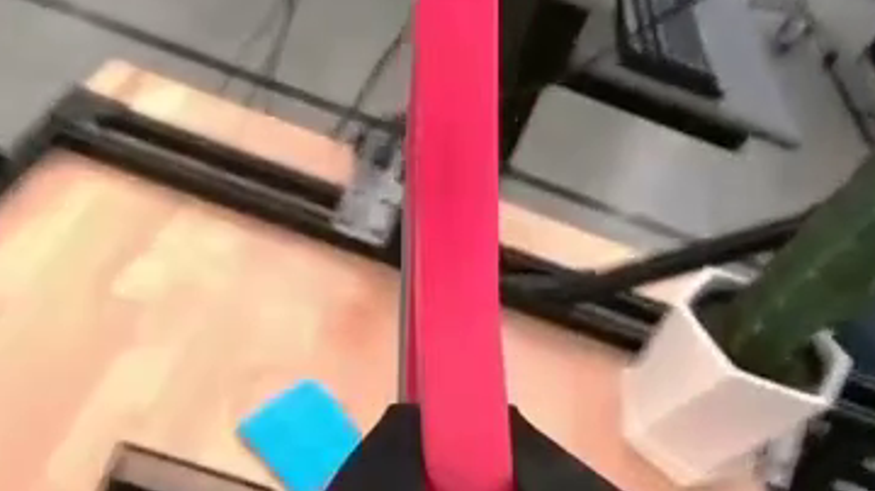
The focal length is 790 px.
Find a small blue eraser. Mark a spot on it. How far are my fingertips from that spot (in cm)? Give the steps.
Where the fingertips would meet: at (441, 432), depth: about 11.0 cm
Small blue eraser: at (300, 433), depth: about 58.3 cm
Ahead = object depth - fingertip depth = 58.3 - 11.0 = 47.3 cm
Right of the fingertips: about -6.1 cm
Down from the fingertips: about 8.4 cm
Total distance = sqrt(ahead^2 + right^2 + down^2) = sqrt(47.3^2 + (-6.1)^2 + 8.4^2) = 48.4 cm
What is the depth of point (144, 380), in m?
0.592
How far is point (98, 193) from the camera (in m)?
0.726
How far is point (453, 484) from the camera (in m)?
0.084
